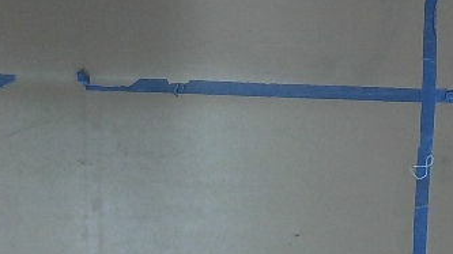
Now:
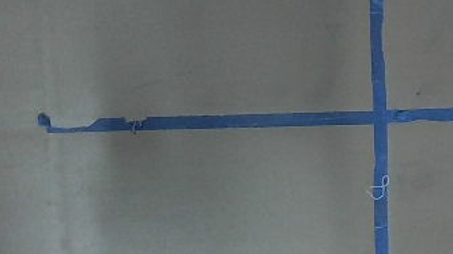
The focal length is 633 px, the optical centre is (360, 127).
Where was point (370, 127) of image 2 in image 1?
[418, 105]
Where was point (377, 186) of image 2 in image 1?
[420, 166]
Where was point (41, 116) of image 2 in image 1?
[81, 71]
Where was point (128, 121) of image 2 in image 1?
[170, 83]
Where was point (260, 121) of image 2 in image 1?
[306, 92]
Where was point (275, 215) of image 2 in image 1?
[314, 188]
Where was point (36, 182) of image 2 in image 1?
[71, 140]
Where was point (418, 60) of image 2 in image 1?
out of view
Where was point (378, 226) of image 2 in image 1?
[418, 206]
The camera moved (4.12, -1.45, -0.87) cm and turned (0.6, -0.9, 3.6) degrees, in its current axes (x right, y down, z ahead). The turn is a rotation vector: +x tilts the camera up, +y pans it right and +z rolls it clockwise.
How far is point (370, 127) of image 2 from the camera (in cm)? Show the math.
In image 1: (418, 105)
Lens distortion: small
With the camera's turn undone = (418, 105) rotated by (-0.6, 0.9, -3.6) degrees = (427, 108)
Shift in x = 427 − 370 = 57 px
Pixels from centre = 427 − 360 = 67 px
Depth = (focal length × move right − pixels from centre × move ahead) ÷ shift = (633 × 4.12 − 67 × (-0.87)) ÷ 57 = (2607.96 − (-58.29)) ÷ 57 = 2666.25 ÷ 57 = 46.8 cm
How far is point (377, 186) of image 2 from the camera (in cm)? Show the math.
In image 1: (420, 166)
Lens distortion: small
With the camera's turn undone = (420, 166) rotated by (-0.6, 0.9, -3.6) degrees = (433, 169)
Shift in x = 433 − 377 = 56 px
Pixels from centre = 433 − 360 = 73 px
Depth = (focal length × move right − pixels from centre × move ahead) ÷ shift = (633 × 4.12 − 73 × (-0.87)) ÷ 56 = (2607.96 − (-63.51)) ÷ 56 = 2671.47 ÷ 56 = 47.7 cm
